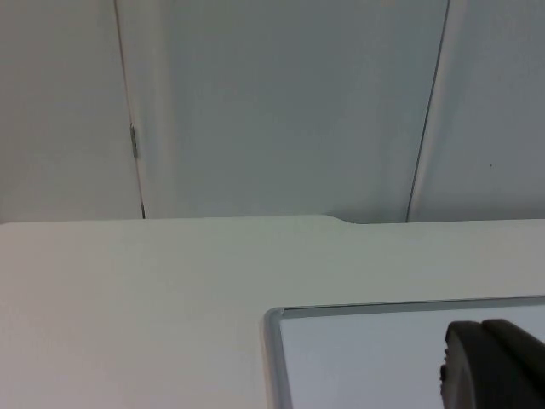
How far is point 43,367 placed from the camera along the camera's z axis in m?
0.511

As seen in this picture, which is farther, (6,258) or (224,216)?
(224,216)

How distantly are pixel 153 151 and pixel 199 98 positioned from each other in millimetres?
100

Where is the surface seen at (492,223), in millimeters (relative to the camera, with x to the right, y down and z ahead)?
(327, 14, 793)

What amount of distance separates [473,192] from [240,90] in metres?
0.396

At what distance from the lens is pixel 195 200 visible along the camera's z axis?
76.4cm

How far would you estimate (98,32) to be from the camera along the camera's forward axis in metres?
0.616

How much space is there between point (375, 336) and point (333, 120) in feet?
0.996

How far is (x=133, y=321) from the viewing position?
57.4cm

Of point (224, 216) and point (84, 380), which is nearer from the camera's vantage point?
point (84, 380)

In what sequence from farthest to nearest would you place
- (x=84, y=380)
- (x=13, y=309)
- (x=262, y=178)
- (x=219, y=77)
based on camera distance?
(x=262, y=178) > (x=219, y=77) > (x=13, y=309) > (x=84, y=380)

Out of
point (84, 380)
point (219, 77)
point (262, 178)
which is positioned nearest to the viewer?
point (84, 380)

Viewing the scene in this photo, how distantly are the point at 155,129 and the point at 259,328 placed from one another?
304 millimetres

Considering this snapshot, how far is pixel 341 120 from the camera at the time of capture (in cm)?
71.8

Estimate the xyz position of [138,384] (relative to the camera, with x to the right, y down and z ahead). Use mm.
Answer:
(-130, 161, 497)

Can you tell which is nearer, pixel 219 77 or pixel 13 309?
pixel 13 309

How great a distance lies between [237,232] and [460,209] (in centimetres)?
35.5

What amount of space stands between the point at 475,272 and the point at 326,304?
211 millimetres

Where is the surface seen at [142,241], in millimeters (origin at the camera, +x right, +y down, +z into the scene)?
(-183, 37, 719)

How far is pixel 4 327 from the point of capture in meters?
0.559

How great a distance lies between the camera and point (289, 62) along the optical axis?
0.662m

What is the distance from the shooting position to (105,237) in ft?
2.376

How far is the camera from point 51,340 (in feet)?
1.786
